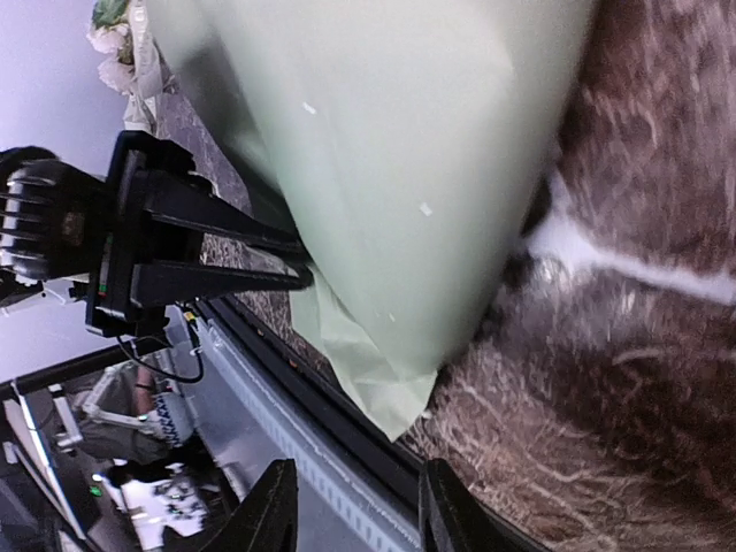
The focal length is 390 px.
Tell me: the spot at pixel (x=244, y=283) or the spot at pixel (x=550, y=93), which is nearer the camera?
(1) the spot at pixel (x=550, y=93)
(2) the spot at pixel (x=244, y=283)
1
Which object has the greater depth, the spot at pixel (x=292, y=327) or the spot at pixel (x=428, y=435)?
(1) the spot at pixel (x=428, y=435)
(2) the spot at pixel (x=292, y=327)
2
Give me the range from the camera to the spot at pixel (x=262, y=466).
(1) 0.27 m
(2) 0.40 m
2
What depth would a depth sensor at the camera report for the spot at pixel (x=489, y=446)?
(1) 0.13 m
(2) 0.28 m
1
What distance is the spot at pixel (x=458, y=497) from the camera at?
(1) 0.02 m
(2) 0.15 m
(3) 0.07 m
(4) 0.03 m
3
